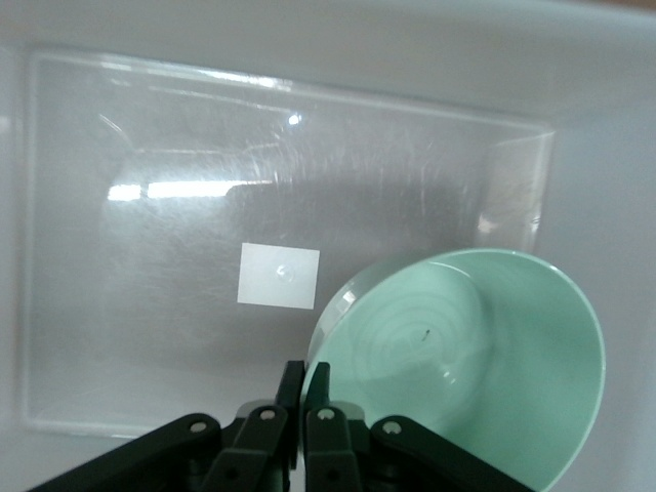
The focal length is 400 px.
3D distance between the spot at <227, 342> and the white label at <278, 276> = 5.1 cm
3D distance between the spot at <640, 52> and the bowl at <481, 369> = 14.8 cm
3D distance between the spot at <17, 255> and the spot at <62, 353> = 6.0 cm
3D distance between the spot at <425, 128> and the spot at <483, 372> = 13.7 cm
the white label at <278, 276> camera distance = 23.3 cm
